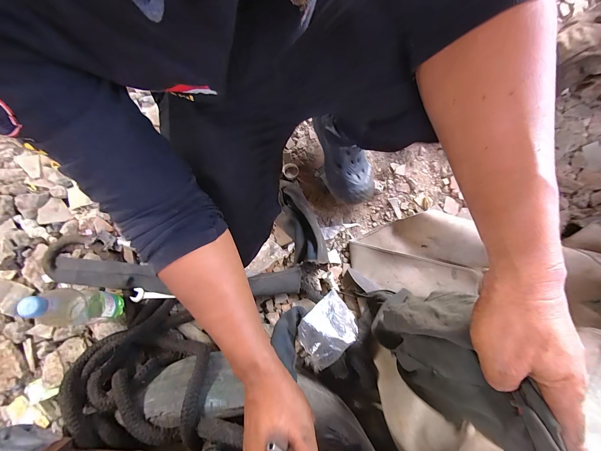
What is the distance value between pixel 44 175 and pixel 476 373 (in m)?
1.029

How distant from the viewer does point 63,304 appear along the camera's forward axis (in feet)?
1.654

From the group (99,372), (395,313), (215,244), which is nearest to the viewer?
(215,244)

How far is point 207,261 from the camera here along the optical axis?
0.292 m

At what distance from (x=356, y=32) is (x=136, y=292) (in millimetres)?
671

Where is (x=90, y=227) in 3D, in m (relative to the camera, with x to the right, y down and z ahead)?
(-0.542, 0.006, 0.692)

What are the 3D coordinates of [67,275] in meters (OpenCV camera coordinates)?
(-0.555, 0.119, 0.639)

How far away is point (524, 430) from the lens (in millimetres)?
201

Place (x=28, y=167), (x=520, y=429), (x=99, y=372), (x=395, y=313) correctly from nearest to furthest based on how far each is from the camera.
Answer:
(x=520, y=429) → (x=395, y=313) → (x=99, y=372) → (x=28, y=167)

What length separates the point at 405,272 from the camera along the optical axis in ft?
2.130

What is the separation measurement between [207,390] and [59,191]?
66.5cm

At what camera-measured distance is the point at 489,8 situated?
0.174m

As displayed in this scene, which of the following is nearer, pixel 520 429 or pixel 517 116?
pixel 517 116

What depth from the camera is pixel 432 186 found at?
0.724 meters

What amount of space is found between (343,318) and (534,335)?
0.402 m

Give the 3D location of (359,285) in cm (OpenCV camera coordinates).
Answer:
(13.6, 13.9, 62.3)

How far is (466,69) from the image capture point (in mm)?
188

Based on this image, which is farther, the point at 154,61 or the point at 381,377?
the point at 381,377

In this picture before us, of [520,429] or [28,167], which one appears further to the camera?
[28,167]

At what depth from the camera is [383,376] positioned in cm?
54.7

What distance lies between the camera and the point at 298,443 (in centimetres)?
25.5

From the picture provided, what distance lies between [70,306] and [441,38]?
0.684 m

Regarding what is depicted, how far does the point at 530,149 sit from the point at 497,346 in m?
0.139
